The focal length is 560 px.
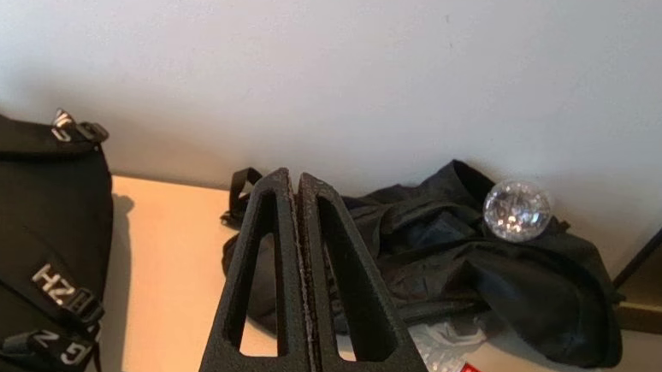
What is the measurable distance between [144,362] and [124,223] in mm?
213

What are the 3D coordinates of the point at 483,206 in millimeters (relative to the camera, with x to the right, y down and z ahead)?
(185, 27, 723)

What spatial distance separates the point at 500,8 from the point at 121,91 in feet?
1.515

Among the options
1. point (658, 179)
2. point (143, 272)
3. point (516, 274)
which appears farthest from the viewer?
point (658, 179)

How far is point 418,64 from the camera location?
66.4cm

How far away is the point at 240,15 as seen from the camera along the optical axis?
2.047ft

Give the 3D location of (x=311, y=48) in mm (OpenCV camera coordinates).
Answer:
(-25, -159, 652)

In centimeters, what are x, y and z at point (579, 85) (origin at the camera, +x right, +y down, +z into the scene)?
(27.6, -11.3, 67.8)

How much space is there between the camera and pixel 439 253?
2.195 feet

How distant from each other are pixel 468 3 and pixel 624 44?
0.173 metres

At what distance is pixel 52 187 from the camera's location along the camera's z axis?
22.22 inches

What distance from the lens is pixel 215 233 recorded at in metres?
0.761

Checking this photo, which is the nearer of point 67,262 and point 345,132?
point 67,262

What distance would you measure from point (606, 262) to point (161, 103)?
70.6 centimetres

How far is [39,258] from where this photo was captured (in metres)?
0.487

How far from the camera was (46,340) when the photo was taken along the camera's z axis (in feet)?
1.496

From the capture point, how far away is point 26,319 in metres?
0.462

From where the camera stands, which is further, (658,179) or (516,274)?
(658,179)

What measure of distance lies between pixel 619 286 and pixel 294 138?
22.60 inches

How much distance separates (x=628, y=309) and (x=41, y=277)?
93.8 centimetres

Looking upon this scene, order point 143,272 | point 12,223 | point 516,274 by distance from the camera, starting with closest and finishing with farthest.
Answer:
point 12,223 < point 516,274 < point 143,272

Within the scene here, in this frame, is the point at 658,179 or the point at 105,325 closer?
the point at 105,325

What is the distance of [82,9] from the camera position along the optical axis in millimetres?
621
